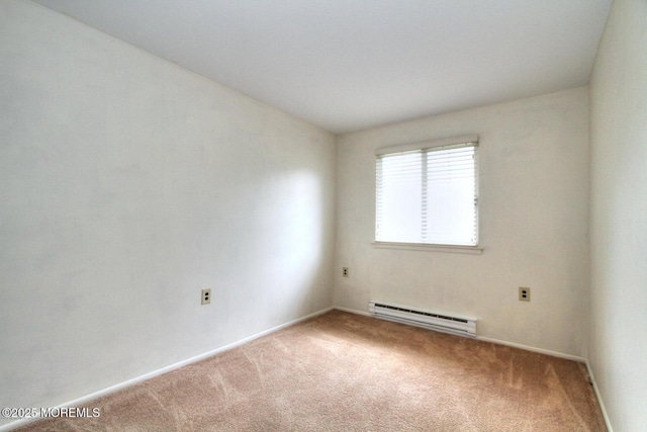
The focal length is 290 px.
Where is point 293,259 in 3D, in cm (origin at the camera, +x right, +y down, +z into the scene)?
(-33, 48, 326)

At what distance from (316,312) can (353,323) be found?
0.51 meters

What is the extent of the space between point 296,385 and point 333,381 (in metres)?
0.25

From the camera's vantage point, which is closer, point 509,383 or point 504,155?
point 509,383

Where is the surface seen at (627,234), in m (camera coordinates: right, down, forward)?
(1.37, 0.08, 1.33)

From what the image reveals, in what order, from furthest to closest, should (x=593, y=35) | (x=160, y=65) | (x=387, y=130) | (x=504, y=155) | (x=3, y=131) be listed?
1. (x=387, y=130)
2. (x=504, y=155)
3. (x=160, y=65)
4. (x=593, y=35)
5. (x=3, y=131)

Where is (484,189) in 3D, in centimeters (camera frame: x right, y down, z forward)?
(156, -25, 285)

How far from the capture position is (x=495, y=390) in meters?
1.94

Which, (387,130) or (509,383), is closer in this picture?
(509,383)

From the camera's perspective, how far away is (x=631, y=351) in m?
1.25

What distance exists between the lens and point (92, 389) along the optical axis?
1775 millimetres

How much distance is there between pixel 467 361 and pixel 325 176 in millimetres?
2424

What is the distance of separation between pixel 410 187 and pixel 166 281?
2550 mm

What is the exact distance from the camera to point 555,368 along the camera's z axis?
225 centimetres

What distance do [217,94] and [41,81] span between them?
3.73 ft

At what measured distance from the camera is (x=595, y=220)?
206cm

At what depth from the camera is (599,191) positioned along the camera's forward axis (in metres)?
1.93

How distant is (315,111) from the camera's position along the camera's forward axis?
312cm

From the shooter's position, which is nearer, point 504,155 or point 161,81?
point 161,81

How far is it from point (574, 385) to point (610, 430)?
0.51 m

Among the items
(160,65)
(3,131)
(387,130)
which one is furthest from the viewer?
(387,130)

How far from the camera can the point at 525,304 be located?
264 cm

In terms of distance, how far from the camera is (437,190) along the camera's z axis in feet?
10.2
